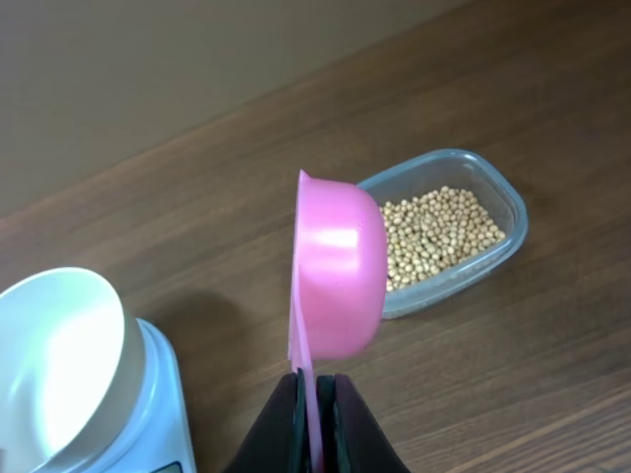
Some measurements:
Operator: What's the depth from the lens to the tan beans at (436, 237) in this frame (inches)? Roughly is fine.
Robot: 15 in
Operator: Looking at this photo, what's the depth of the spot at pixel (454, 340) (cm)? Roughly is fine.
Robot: 36 cm
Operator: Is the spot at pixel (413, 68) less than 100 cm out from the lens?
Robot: yep
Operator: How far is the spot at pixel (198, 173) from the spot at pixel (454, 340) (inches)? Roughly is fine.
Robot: 15 in
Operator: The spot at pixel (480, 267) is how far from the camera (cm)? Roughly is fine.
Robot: 31 cm
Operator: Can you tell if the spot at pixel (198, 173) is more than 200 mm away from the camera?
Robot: yep
